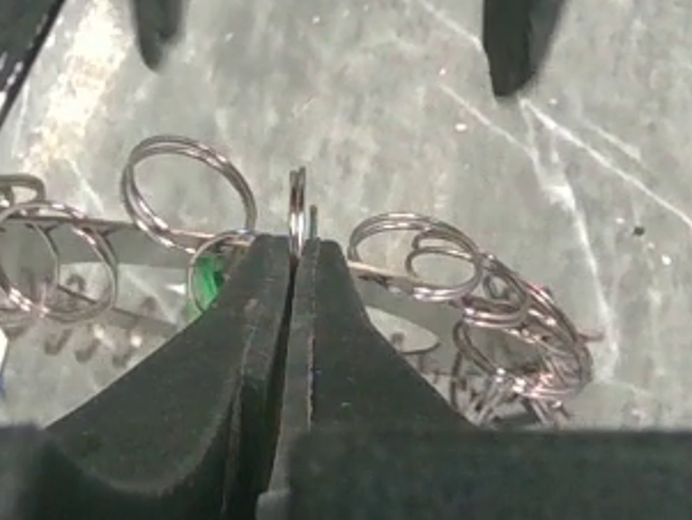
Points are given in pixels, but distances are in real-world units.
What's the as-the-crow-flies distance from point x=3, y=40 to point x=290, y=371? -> 16.7 in
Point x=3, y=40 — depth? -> 18.5 in
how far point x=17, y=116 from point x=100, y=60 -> 1.9 in
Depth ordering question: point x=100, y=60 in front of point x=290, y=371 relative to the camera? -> nope
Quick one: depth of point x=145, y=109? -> 18.7 in
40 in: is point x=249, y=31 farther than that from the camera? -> nope
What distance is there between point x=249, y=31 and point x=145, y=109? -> 2.5 in
